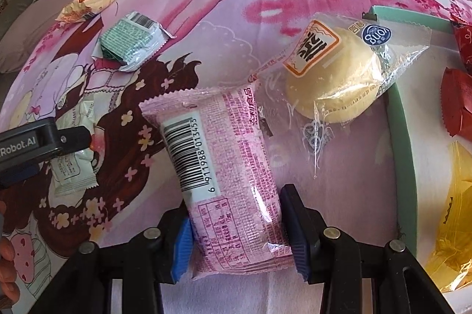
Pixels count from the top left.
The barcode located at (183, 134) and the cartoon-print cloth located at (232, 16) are 14.6 cm apart.
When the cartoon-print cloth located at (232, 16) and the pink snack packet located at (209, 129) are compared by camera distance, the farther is the cartoon-print cloth.
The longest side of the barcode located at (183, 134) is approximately 3.8 cm.
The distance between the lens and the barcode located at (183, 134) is 9.9 cm.
